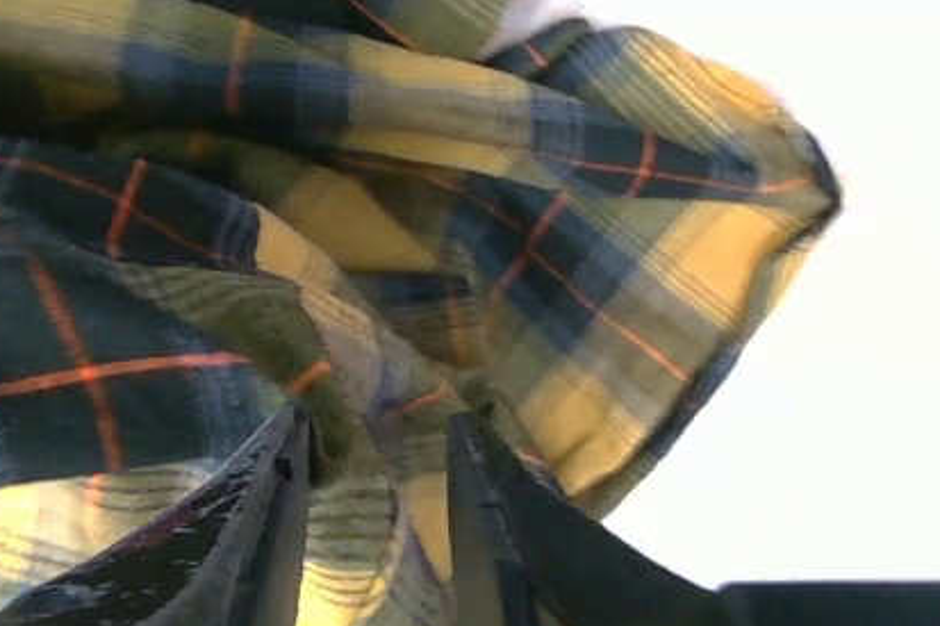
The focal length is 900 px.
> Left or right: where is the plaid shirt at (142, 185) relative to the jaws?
Left
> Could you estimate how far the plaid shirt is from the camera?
About 222 mm
